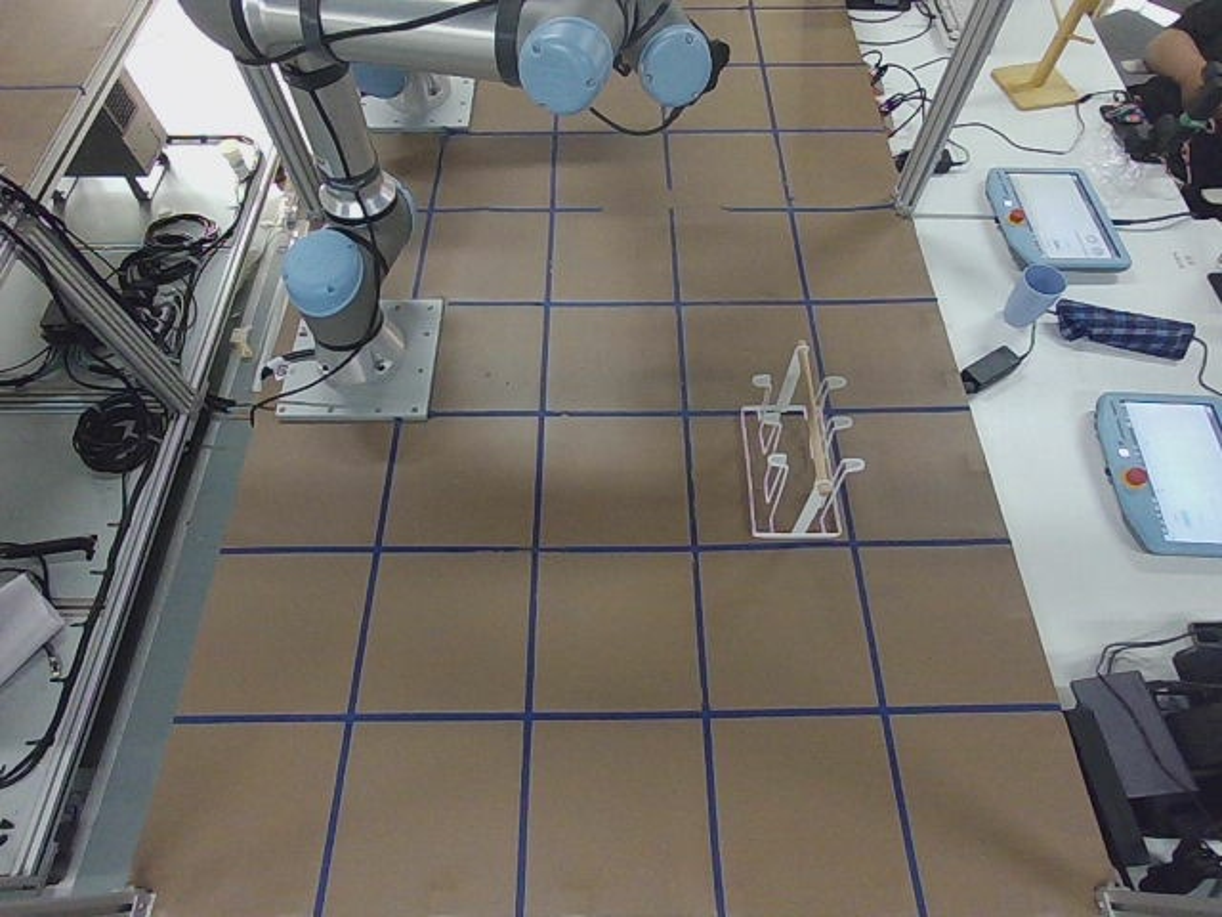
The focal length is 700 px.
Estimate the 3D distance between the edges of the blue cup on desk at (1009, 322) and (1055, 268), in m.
0.13
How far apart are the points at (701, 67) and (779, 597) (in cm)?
69.5
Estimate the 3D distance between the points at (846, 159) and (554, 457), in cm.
93.1
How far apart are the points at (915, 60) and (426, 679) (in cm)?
185.8
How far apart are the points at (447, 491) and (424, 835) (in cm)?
47.8
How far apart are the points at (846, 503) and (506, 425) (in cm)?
55.9
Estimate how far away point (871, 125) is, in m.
1.56
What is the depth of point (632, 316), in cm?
128.8
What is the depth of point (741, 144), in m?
1.52
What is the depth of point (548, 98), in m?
0.64
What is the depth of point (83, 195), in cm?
239.6
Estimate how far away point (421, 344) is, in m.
1.24
